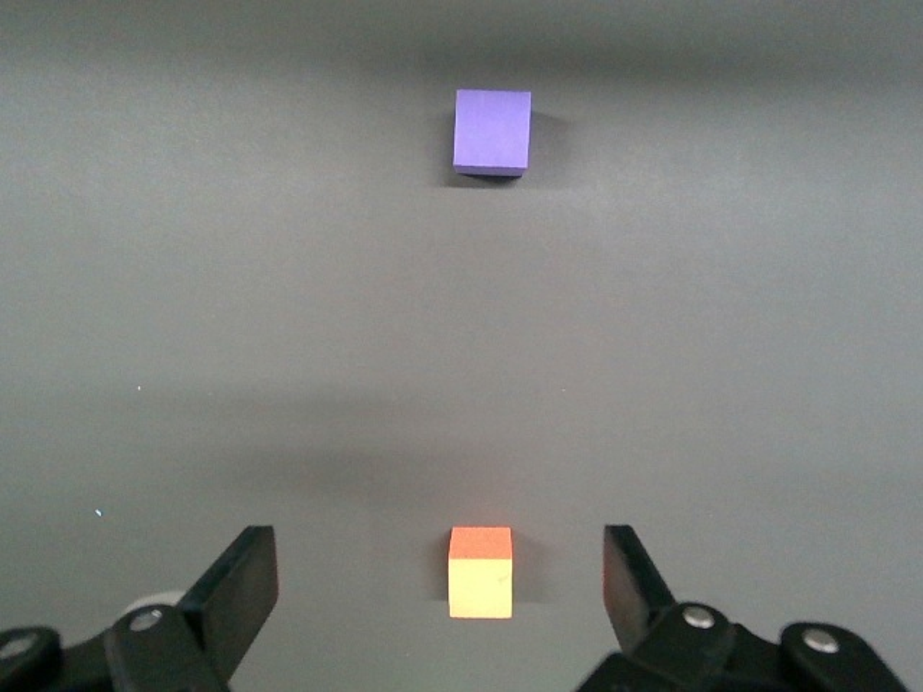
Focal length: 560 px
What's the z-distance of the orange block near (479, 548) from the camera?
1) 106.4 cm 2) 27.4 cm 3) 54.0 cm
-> 3) 54.0 cm
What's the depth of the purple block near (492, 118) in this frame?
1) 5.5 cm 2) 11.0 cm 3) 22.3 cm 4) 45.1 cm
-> 4) 45.1 cm
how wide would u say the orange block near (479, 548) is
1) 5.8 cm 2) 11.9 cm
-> 1) 5.8 cm
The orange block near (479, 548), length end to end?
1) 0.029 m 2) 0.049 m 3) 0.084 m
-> 3) 0.084 m
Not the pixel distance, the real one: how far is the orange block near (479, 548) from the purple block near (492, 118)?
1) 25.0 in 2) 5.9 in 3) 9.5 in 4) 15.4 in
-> 4) 15.4 in
